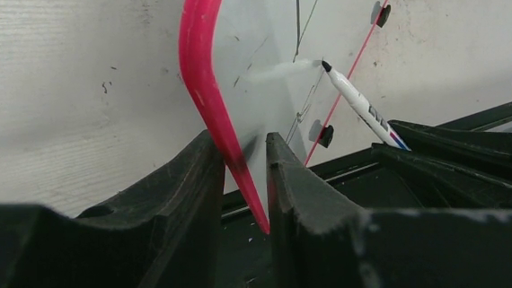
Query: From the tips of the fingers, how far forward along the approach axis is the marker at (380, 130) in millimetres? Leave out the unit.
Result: 59
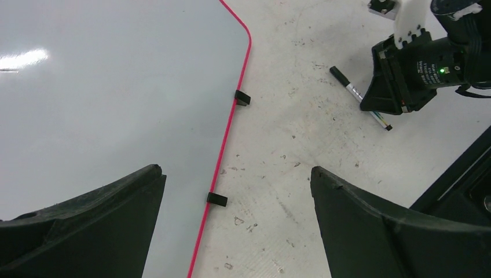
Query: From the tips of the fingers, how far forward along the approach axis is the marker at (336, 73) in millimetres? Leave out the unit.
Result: 284
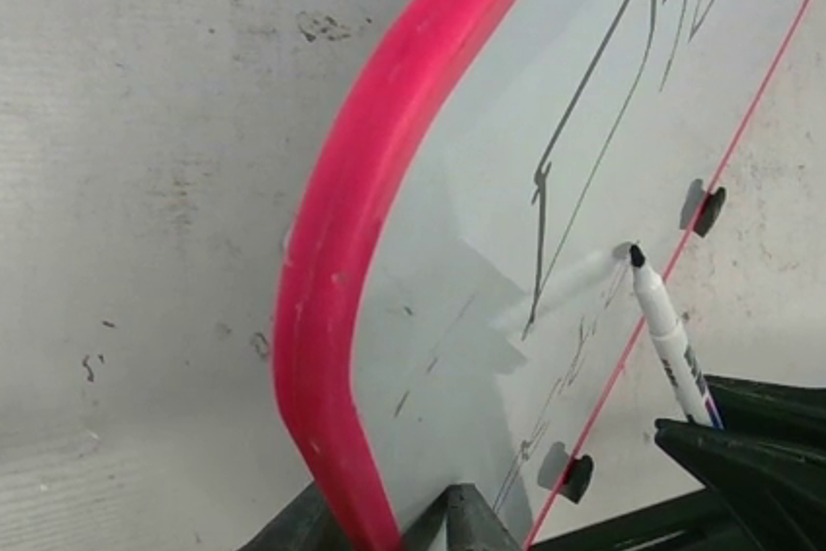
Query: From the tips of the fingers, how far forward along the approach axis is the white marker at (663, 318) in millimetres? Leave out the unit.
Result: 97
